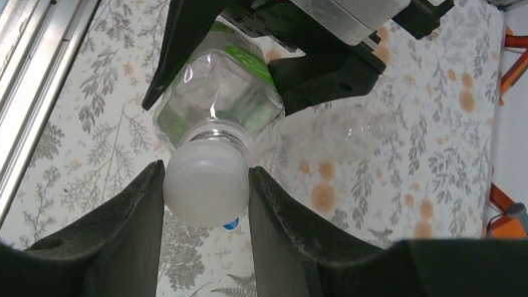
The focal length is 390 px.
With zero at the image's left edge, would a horizontal ruler reading at the white cap at [204, 177] exceed one at the colourless bottle at [357, 127]? No
Would an on-camera flash light the colourless bottle at [357, 127] less strongly than the white cap at [204, 177]? Yes
